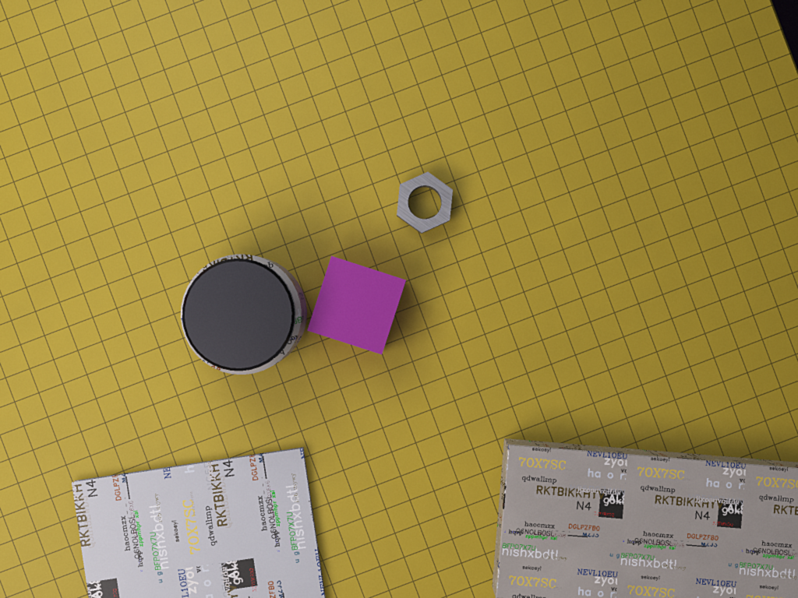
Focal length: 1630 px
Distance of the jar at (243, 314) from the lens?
110.3cm
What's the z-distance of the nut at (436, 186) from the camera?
117.7cm
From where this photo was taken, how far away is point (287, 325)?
110.3cm
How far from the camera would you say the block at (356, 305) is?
114.3cm
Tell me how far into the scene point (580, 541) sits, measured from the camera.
115.1cm
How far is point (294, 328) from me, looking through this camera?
112.0cm
